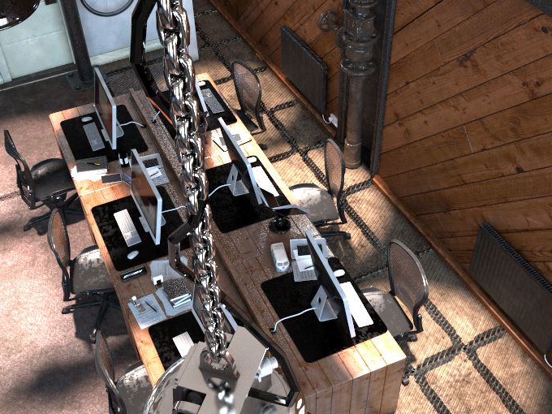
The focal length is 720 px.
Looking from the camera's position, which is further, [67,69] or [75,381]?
[67,69]

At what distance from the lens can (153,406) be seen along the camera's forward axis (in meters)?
0.87

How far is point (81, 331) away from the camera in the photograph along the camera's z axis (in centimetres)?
628

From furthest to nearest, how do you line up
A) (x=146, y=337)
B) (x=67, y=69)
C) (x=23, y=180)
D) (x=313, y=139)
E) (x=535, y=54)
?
1. (x=67, y=69)
2. (x=313, y=139)
3. (x=23, y=180)
4. (x=146, y=337)
5. (x=535, y=54)

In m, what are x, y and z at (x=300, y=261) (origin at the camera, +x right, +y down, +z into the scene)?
(0.20, 0.45, 5.83)

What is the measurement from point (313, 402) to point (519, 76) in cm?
271

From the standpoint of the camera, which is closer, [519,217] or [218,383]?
[218,383]

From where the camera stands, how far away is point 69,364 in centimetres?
603

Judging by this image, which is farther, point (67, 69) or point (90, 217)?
point (67, 69)

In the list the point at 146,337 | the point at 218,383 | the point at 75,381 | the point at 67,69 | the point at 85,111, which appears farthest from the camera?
the point at 67,69

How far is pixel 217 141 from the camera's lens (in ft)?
22.8

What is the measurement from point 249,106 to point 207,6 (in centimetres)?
343

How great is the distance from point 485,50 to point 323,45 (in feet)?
8.77

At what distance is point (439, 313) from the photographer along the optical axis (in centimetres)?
636

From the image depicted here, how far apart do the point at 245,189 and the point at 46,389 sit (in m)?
2.41

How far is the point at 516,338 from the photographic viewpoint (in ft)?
20.0

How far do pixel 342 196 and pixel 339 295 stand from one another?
273cm

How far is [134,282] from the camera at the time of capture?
5.72m

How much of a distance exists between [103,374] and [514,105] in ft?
11.4

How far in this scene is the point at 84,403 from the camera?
18.9ft

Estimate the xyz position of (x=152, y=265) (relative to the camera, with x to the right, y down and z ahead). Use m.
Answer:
(-1.01, 0.48, 5.85)

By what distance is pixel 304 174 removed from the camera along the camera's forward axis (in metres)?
7.78

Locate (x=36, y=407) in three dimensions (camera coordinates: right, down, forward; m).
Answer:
(-1.95, 1.63, 5.73)
